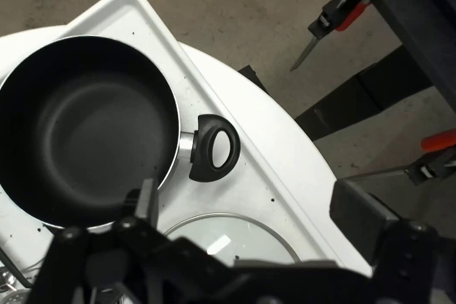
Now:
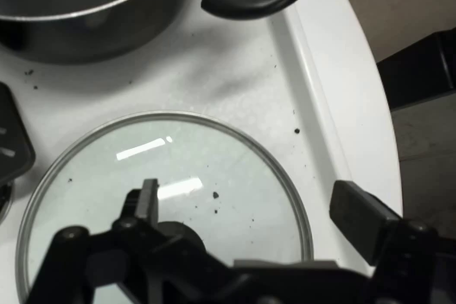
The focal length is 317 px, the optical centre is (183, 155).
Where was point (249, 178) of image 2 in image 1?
[253, 240]
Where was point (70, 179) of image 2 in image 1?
hidden
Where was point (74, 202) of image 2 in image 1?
hidden
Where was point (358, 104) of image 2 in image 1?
[306, 168]
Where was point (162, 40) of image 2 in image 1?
[172, 173]
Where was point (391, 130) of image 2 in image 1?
[332, 178]
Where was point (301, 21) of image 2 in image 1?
[251, 129]
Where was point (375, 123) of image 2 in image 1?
[321, 177]
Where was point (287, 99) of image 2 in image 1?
[260, 182]
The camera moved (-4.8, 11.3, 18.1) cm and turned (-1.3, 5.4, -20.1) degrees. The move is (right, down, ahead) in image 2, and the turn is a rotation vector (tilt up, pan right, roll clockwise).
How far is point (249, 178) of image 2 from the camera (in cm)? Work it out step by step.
Same point in image 1: (253, 240)
Lens distortion: small
With the camera's turn undone = (253, 240) rotated by (1.3, -5.4, 20.1) degrees = (191, 245)
Parallax in y = 245 - 178 = 67 px
Pixels from centre = 245 - 155 = 90 px
Depth = (focal length * move down - pixels from centre * move ahead) / parallax = (317 * 11.3 - 90 * 18.1) / 67 = (3582.1 - 1629) / 67 = 1953.1 / 67 = 29.2 cm
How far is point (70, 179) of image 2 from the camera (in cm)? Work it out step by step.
Same point in image 1: hidden, so can't triangulate
Depth by eye: about 28.7 cm
